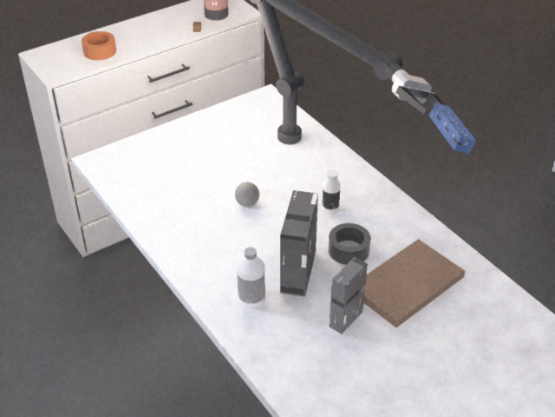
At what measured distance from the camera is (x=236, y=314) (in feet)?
6.736

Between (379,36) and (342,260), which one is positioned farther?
(379,36)

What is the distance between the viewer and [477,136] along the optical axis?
3.781 meters

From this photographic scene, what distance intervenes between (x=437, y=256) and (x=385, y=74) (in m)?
0.553

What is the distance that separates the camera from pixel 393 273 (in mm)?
2126

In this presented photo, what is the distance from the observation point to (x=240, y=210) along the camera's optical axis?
234.4cm

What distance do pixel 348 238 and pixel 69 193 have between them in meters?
1.200

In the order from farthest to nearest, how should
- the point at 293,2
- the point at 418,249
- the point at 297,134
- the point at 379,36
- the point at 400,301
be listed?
the point at 379,36 → the point at 297,134 → the point at 293,2 → the point at 418,249 → the point at 400,301

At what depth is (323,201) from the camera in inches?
91.45

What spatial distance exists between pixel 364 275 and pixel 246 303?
307mm

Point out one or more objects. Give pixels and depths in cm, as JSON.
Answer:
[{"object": "box", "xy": [298, 242], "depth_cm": 197.9}, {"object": "bottle", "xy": [251, 279], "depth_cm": 200.3}]

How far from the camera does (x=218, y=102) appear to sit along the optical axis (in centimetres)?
314.5

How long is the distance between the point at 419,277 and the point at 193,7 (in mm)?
1498

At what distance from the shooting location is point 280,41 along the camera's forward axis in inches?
94.19

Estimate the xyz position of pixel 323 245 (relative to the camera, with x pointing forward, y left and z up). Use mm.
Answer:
(2238, -124, -99)

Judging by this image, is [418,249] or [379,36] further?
[379,36]

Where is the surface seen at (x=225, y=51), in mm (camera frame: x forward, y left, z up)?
(3027, 190, 566)

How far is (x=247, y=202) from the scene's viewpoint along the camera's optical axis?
2.316 meters
